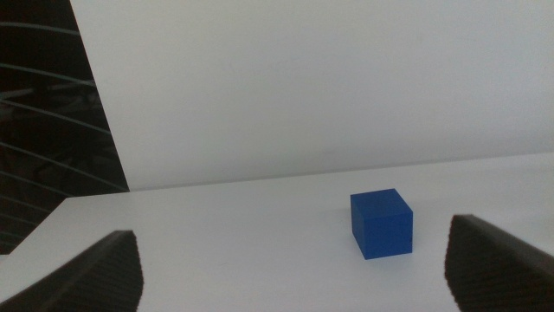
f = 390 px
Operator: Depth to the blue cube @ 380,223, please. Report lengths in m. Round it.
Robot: Roughly 0.39 m.
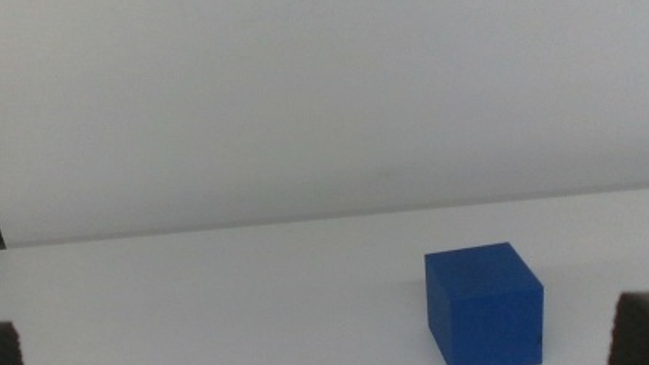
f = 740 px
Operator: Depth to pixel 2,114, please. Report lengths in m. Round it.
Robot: Roughly 0.58 m.
